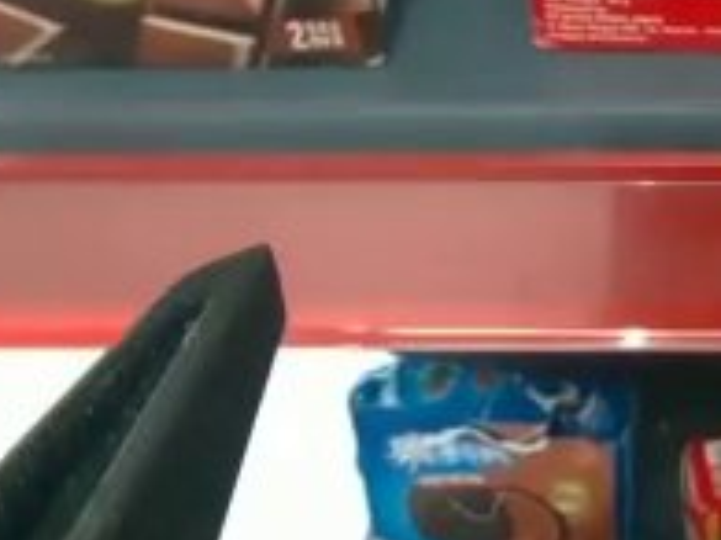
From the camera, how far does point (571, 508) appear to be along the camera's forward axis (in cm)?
55.5

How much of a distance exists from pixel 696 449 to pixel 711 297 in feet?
1.037

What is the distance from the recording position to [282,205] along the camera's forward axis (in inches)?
9.42

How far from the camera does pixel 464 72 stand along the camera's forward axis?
0.239 m

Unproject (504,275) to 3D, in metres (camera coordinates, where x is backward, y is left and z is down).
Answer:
(-0.234, -0.028, 0.001)

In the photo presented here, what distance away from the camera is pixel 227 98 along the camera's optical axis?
0.805ft

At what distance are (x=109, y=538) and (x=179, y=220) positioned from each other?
0.154m

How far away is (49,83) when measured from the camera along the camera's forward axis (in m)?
0.258

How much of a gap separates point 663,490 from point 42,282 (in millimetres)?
390

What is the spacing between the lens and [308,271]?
24.3 centimetres

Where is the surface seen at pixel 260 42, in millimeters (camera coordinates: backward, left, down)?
(-246, 17, -43)

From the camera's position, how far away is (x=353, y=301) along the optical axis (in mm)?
244

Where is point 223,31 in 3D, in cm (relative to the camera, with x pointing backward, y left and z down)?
(-24.7, 2.4, -4.5)

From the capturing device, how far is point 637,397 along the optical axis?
0.578 meters

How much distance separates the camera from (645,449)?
0.572 meters

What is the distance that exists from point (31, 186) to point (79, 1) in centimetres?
3.6
